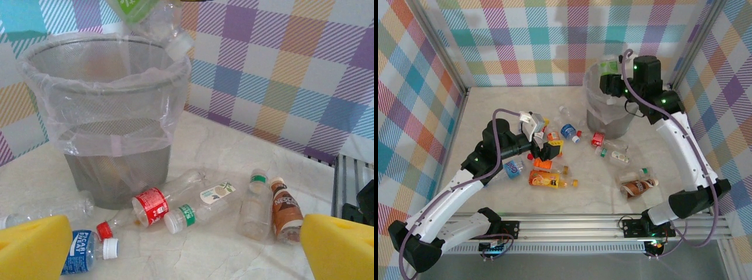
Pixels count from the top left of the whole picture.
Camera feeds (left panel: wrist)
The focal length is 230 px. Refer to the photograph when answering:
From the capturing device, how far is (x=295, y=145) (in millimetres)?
753

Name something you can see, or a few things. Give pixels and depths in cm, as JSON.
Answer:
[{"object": "red-labelled bottle", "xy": [153, 205], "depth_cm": 42.1}, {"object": "brown Nescafe bottle", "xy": [285, 210], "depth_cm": 43.7}]

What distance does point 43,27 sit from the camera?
532mm

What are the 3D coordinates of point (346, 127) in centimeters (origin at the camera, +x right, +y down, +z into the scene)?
(46.6, -4.0, 64.9)

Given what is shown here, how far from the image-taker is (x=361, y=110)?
0.612 meters

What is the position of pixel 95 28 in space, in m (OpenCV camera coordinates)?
(-0.256, -0.325, 0.657)

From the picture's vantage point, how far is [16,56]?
50.6cm

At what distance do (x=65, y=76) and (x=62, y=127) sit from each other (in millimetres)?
195

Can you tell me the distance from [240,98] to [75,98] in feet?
1.948

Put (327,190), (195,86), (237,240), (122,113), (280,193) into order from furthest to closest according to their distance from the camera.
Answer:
1. (195,86)
2. (327,190)
3. (280,193)
4. (237,240)
5. (122,113)

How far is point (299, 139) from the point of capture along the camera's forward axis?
73.6 centimetres

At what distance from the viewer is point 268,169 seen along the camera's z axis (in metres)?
0.610

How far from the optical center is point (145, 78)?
30.4 centimetres

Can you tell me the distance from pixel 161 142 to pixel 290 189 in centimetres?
38.3

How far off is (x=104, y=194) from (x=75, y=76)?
249mm

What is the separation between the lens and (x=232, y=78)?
2.467ft

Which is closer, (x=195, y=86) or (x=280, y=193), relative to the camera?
(x=280, y=193)

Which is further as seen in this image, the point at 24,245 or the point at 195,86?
the point at 195,86
